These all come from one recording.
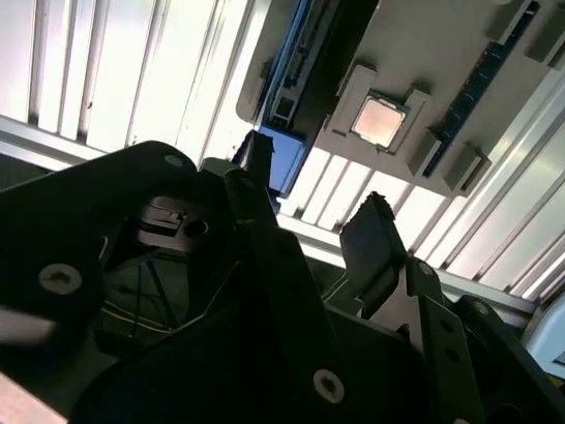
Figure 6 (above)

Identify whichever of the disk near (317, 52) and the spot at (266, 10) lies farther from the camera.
the spot at (266, 10)
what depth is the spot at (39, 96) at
34 centimetres
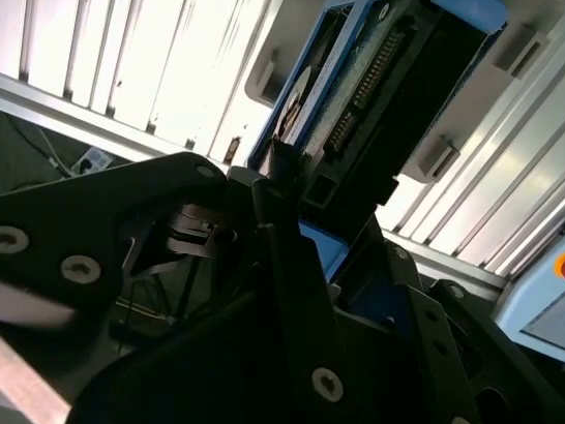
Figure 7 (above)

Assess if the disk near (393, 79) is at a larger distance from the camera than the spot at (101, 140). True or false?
false
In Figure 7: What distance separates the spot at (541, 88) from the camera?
37 centimetres
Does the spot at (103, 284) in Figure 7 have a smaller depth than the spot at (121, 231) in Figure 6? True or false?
true
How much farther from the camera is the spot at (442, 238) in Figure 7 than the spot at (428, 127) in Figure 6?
14 centimetres
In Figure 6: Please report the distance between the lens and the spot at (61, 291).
6 centimetres
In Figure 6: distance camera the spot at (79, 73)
32 centimetres
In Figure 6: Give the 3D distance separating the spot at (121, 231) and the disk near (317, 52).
11 centimetres
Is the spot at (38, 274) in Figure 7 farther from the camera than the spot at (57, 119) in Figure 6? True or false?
false
